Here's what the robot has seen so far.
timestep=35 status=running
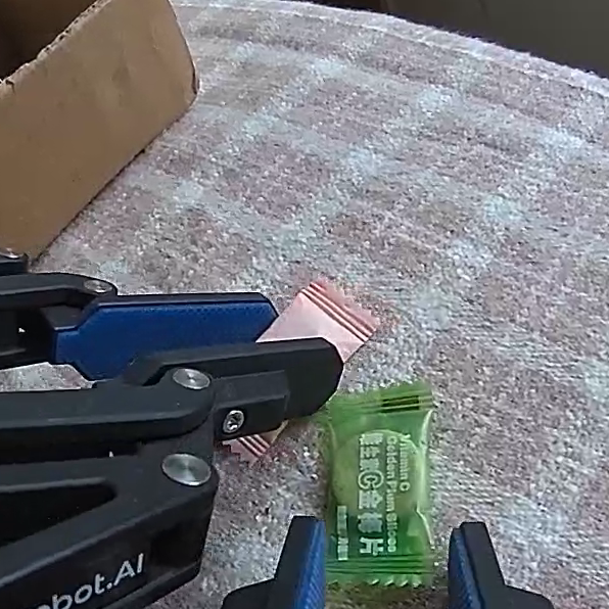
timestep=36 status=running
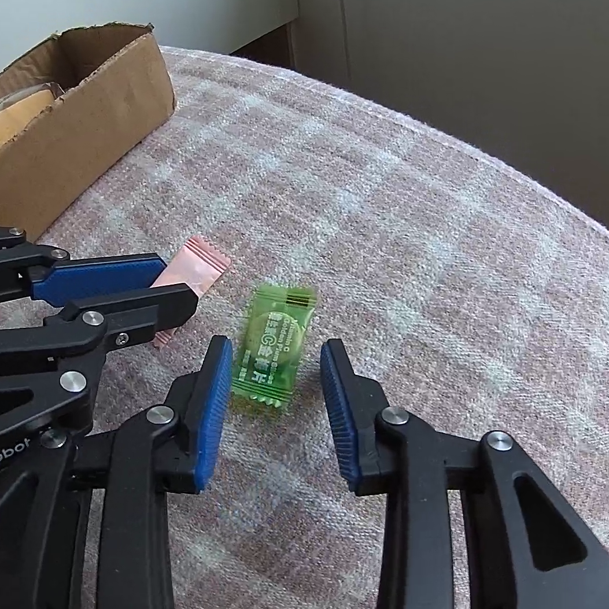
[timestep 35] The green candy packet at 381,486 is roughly 2.2 cm across.
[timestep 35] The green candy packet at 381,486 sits 13.3 cm from the camera.
